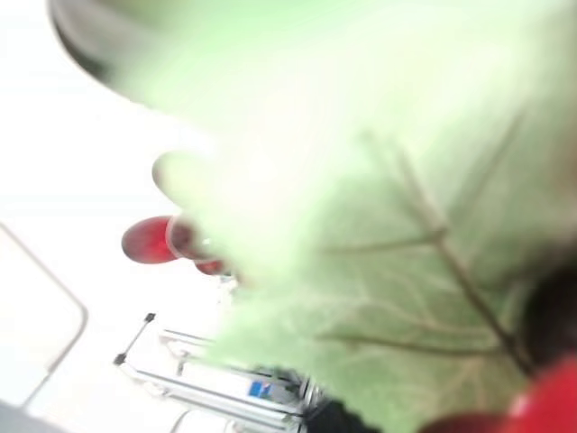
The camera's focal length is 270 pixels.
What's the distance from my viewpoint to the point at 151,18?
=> Estimated at 11.5 centimeters.
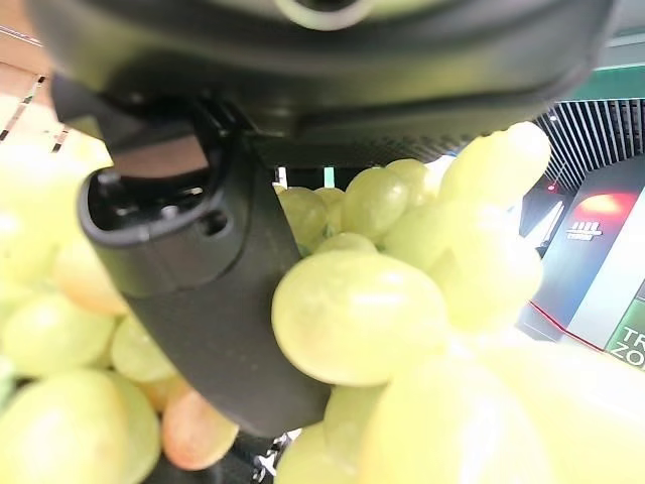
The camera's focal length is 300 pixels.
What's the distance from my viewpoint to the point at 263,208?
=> Estimated at 6.4 centimeters.
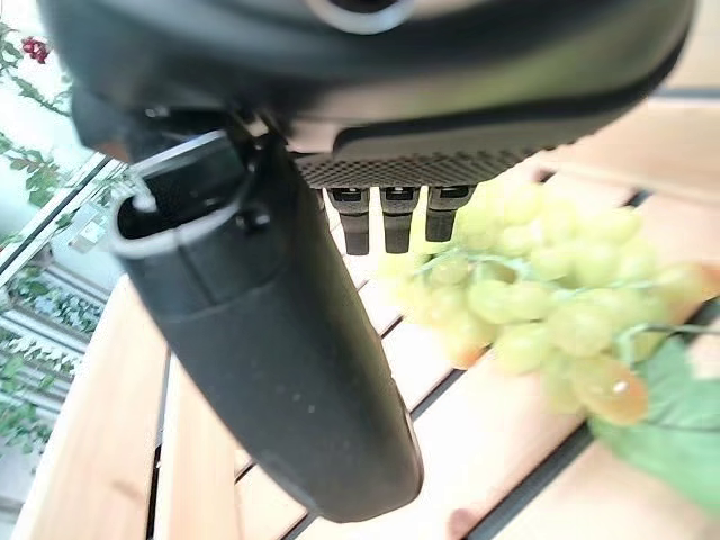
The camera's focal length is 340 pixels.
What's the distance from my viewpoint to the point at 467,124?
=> Estimated at 5.3 centimeters.
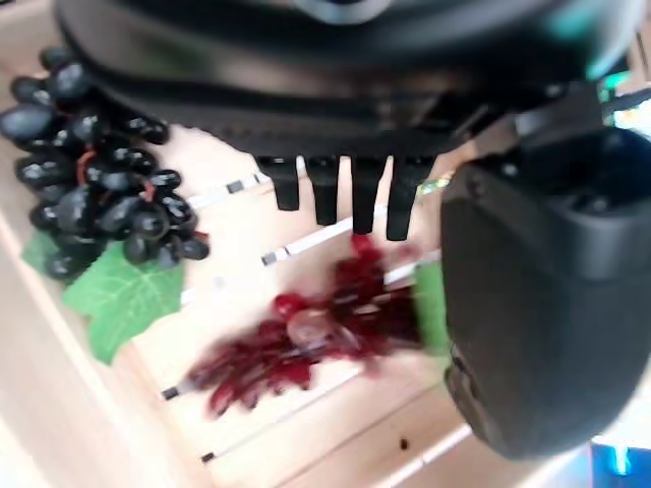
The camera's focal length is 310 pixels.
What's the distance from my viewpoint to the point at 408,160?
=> Estimated at 10.0 centimeters.
